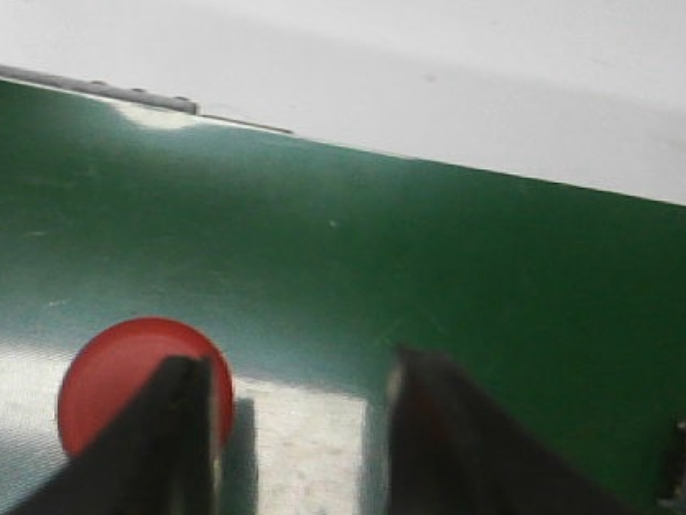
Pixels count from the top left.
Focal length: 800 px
For the surface at column 224, row 510 versus the surface at column 71, row 9, closer to the camera is the surface at column 224, row 510.
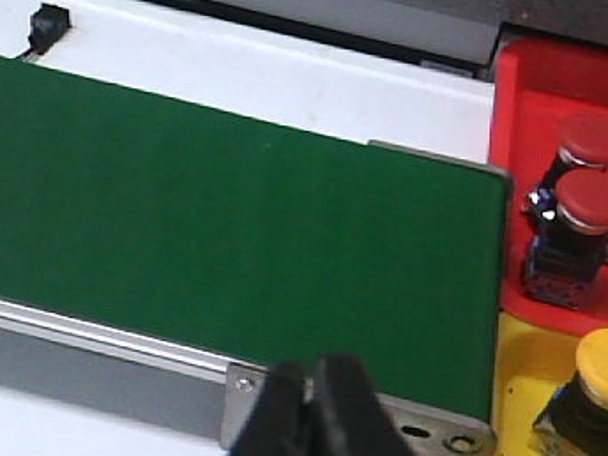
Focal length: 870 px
For the surface at column 575, row 432 versus the surface at column 575, row 121, closer to the camera is the surface at column 575, row 432.
